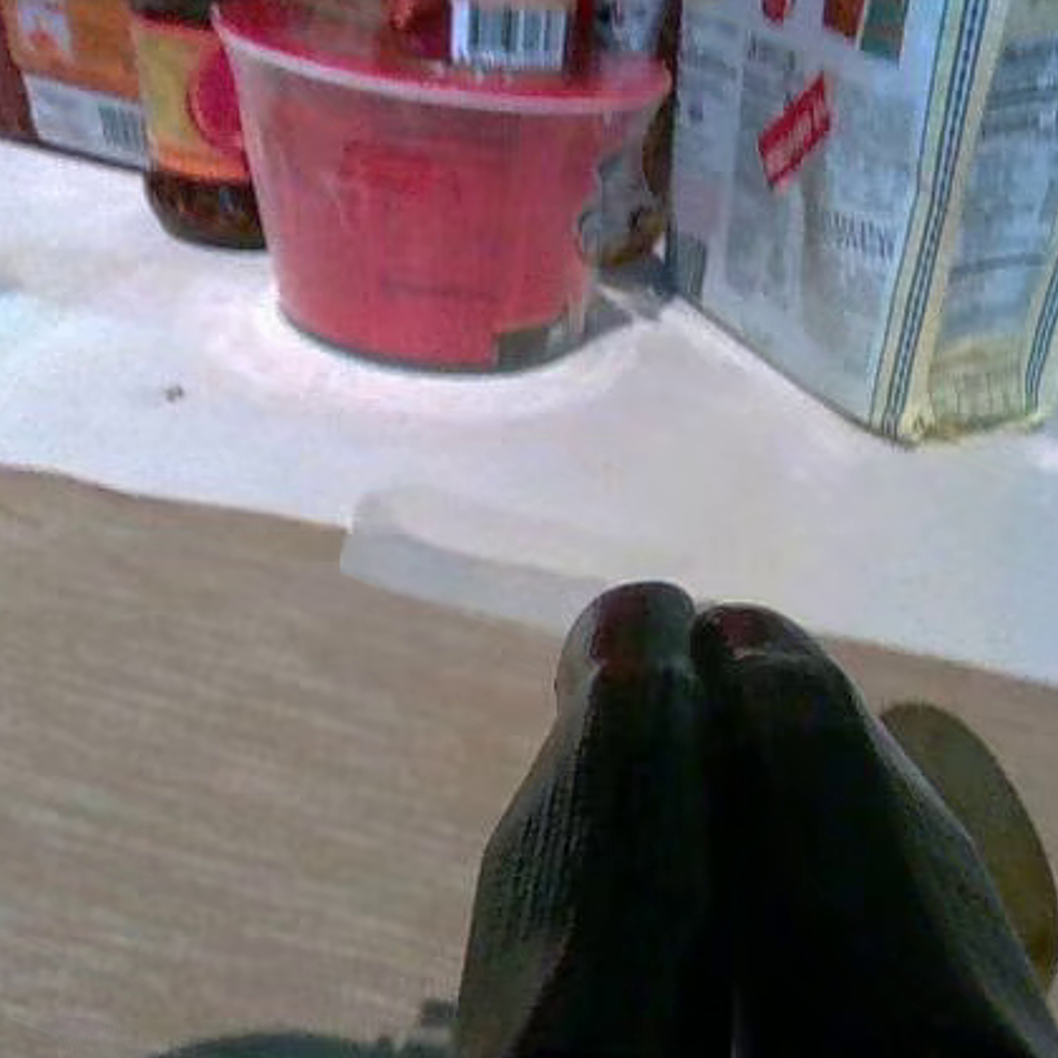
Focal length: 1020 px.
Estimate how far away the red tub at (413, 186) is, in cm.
28.0
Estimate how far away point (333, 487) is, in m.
0.25
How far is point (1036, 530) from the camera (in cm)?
27.6
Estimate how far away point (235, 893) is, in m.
0.15
